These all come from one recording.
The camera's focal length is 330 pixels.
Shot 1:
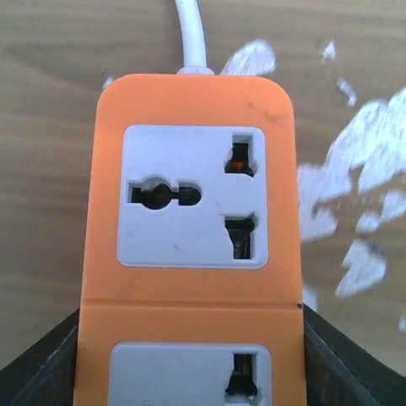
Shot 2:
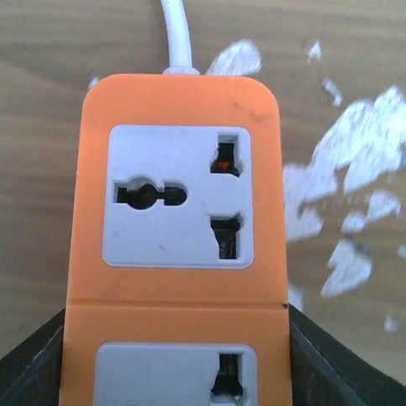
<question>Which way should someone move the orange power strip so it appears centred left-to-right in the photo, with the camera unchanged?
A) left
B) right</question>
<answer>B</answer>
